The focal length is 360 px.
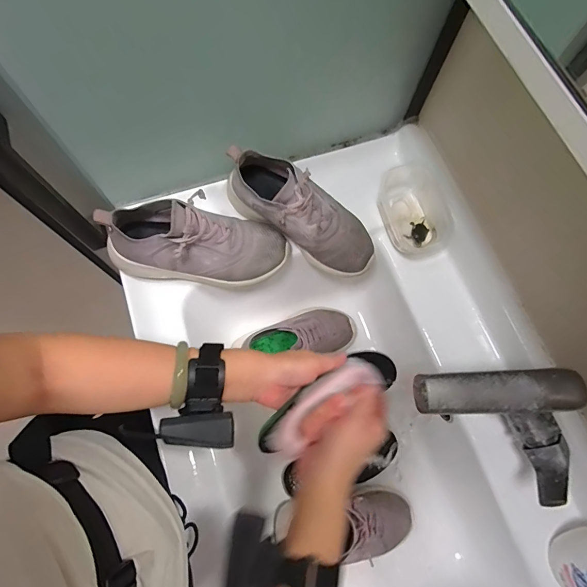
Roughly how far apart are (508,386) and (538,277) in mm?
280

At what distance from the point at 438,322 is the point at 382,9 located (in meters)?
0.405

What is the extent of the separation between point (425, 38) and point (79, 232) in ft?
1.751

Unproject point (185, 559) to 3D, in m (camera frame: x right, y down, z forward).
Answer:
(-0.101, 0.249, 0.336)

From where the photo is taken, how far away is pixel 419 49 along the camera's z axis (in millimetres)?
443

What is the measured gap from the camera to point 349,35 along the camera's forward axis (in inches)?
16.35

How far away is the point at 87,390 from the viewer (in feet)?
1.037

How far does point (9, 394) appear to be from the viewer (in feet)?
0.877

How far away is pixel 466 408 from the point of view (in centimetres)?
30.5

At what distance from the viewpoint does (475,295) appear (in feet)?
1.708

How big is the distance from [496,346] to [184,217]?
447mm

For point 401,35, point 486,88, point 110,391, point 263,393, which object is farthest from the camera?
point 486,88

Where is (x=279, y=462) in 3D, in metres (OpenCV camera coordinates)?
(-0.020, 0.238, 0.507)

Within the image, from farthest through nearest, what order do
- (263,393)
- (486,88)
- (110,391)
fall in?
(486,88), (263,393), (110,391)

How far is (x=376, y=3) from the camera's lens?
1.273ft

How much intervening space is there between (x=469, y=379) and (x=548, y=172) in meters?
0.354

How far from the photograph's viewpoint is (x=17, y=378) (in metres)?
0.270

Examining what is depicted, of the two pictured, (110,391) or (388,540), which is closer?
(110,391)

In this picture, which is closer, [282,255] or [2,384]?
[2,384]

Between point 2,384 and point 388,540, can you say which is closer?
point 2,384

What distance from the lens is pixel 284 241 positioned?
1.623ft

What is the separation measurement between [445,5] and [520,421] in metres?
0.472

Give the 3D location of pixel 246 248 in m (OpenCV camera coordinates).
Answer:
(-0.062, -0.060, 0.474)
